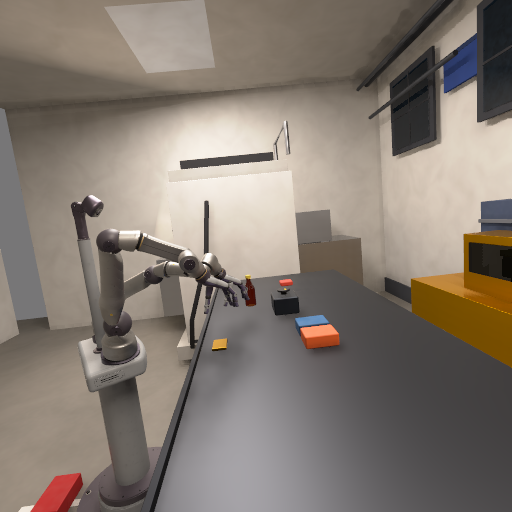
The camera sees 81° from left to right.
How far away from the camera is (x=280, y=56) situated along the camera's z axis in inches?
133.11

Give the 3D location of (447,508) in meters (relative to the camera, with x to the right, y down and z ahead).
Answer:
(0.323, 0.426, 0.500)

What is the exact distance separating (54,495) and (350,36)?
437.9 cm

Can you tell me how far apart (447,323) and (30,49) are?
4280 millimetres

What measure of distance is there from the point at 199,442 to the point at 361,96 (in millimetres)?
4747

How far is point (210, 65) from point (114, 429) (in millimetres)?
3632

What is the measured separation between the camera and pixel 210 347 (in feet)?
4.04

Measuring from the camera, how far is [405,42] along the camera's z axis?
10.155 ft

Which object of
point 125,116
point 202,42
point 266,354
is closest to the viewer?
point 266,354

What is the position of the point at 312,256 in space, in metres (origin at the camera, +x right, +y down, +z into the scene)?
(0.721, 0.006, 3.781)

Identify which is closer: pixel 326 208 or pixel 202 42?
pixel 202 42

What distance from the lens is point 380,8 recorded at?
272.7 cm

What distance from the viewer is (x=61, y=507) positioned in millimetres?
1447

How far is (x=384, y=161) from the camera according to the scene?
13.997 ft

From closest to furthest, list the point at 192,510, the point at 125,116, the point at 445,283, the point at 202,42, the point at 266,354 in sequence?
the point at 192,510, the point at 266,354, the point at 445,283, the point at 202,42, the point at 125,116

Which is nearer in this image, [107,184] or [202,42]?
[202,42]

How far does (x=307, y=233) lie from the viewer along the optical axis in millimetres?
3820

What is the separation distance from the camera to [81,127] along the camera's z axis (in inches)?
160.70

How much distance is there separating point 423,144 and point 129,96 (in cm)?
374.2

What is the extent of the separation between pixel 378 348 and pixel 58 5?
127.81 inches

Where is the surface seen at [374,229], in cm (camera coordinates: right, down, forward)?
(179.7, -40.2, 449.4)

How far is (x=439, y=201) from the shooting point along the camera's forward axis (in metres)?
3.20

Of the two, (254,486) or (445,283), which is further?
(445,283)
